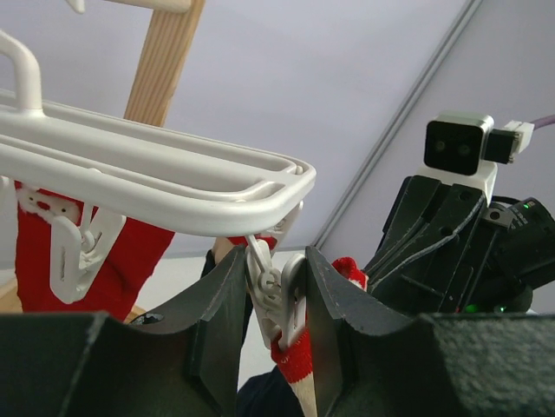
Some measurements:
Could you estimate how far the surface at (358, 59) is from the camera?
77.0 centimetres
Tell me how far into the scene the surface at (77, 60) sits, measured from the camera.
49.5 centimetres
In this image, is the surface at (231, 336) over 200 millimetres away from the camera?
no
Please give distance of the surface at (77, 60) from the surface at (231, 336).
56.4 centimetres
